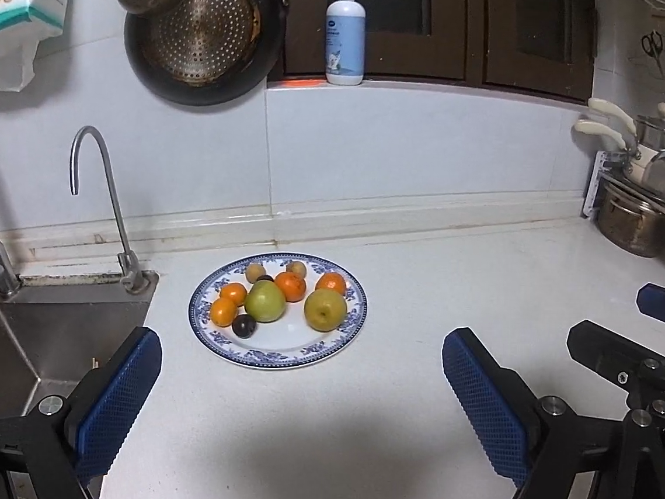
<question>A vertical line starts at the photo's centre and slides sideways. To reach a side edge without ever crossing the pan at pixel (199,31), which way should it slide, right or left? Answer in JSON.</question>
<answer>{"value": "right"}</answer>
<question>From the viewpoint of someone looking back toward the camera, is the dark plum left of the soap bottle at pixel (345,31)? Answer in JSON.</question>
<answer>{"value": "no"}</answer>
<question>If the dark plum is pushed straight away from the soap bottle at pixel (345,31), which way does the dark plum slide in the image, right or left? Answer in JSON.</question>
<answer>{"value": "left"}</answer>
